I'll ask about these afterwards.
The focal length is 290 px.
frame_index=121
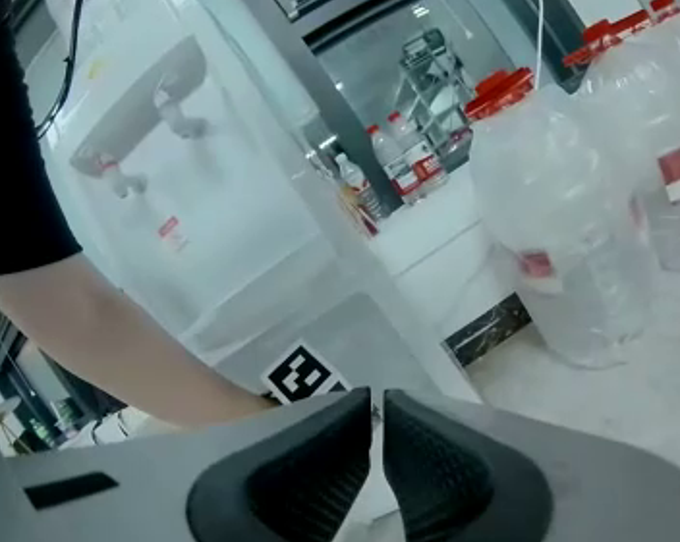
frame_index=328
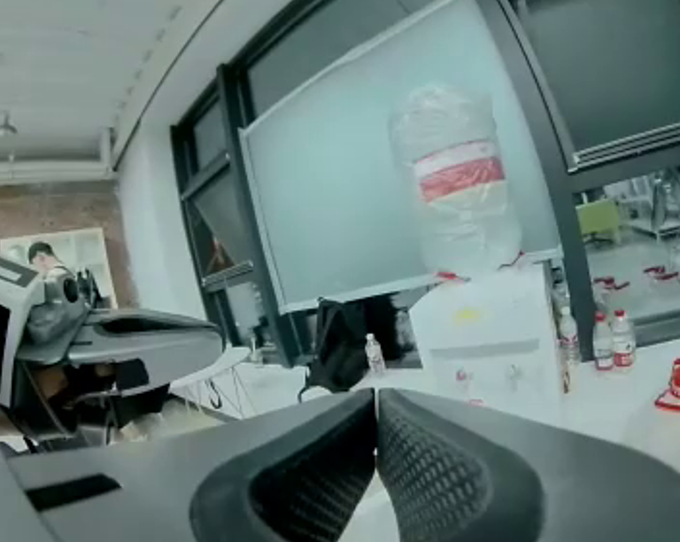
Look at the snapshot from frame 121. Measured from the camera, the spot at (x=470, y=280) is 633 millimeters away.
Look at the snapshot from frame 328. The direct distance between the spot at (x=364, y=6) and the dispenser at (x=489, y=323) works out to 1780 millimeters.
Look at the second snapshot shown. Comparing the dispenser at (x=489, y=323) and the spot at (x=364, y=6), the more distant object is the spot at (x=364, y=6).
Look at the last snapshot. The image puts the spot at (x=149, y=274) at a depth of 2647 millimeters.
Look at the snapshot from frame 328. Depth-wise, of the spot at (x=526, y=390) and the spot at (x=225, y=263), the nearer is the spot at (x=526, y=390).
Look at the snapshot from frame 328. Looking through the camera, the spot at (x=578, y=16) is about 671 millimeters away.
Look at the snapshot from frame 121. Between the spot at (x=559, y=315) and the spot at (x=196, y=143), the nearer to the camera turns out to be the spot at (x=196, y=143).
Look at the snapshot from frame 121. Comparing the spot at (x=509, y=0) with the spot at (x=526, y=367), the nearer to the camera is the spot at (x=526, y=367).
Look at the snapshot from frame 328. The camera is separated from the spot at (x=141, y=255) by 2722 millimeters.
